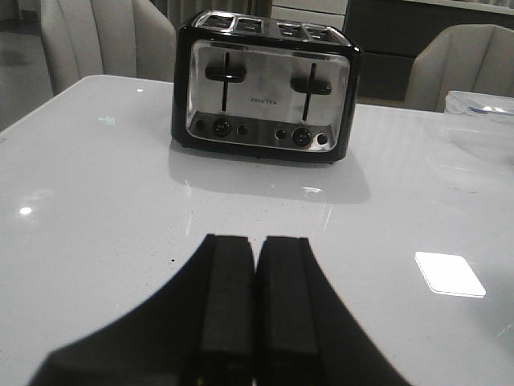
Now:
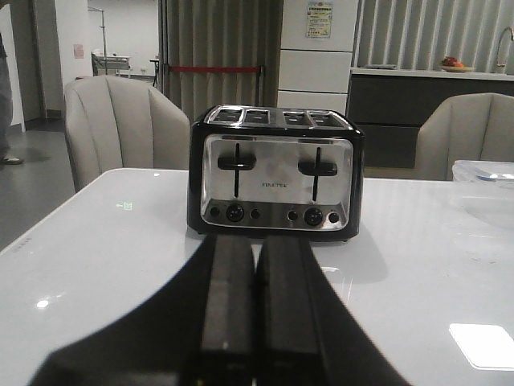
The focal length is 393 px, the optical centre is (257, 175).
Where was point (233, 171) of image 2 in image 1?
[221, 83]
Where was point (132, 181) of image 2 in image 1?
[114, 89]
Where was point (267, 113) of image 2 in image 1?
[260, 23]
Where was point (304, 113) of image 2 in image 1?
[300, 27]
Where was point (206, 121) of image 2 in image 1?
[194, 24]
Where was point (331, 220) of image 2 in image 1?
[319, 142]
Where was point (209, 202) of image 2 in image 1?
[195, 114]
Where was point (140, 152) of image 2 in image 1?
[122, 60]
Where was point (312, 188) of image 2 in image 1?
[303, 107]
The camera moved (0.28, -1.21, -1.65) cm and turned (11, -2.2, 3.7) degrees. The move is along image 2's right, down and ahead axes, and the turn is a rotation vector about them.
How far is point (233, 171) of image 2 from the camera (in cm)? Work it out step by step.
Match in image 1: (221, 83)
Lens distortion: small
Without the rotation = (221, 83) rotated by (-11, 2.2, -3.7) degrees = (234, 162)
Disparity in y = 162 − 171 = -9 px, too small to triangulate
Depth ≈ 56.2 cm
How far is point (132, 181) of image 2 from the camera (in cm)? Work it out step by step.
Match in image 1: (114, 89)
Lens distortion: small
Without the rotation = (114, 89) rotated by (-11, 2.2, -3.7) degrees = (131, 175)
Disparity in y = 175 − 181 = -6 px, too small to triangulate
Depth ≈ 84.7 cm
